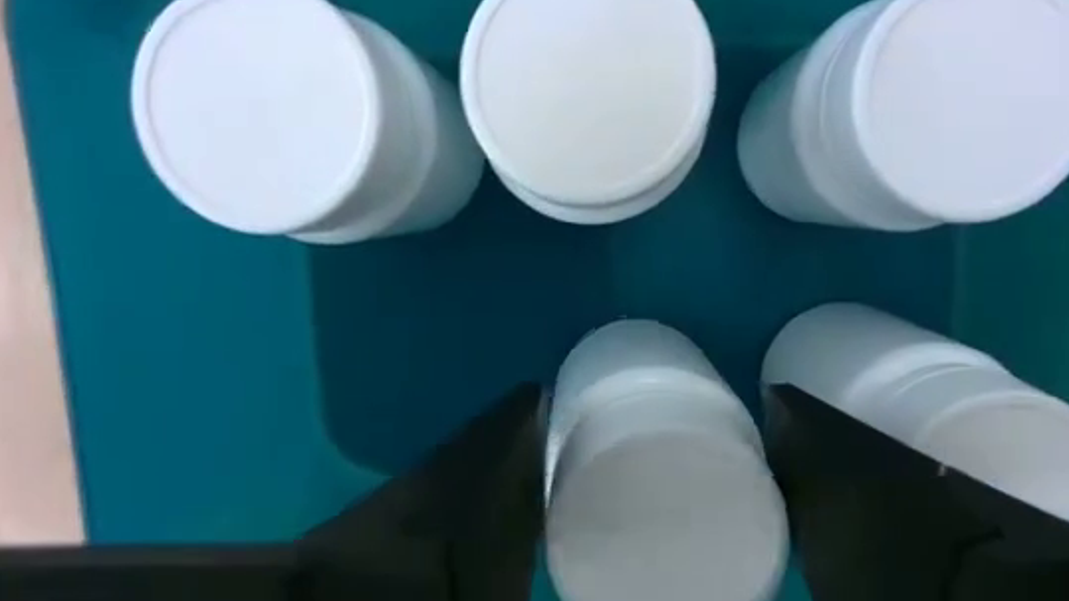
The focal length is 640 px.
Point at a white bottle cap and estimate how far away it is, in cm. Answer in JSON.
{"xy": [588, 46], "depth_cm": 8.7}
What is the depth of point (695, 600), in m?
0.093
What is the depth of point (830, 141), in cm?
10.0
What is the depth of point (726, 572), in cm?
9.3
